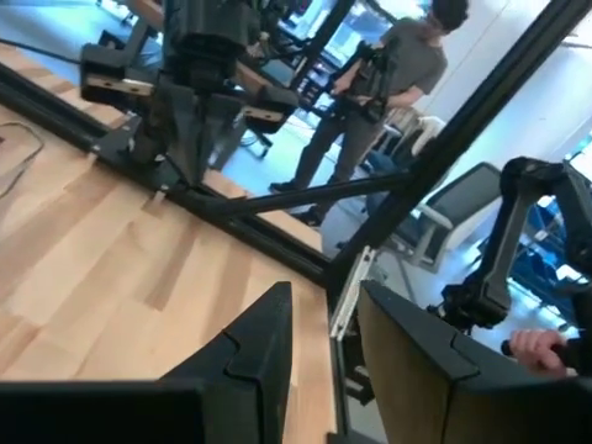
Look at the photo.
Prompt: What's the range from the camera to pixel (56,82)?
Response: 68 cm

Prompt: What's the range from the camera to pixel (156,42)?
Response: 180 cm

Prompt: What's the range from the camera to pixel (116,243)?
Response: 47 cm

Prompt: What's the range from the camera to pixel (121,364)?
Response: 36 cm

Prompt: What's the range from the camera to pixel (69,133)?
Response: 57 cm

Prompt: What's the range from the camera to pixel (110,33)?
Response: 219 cm

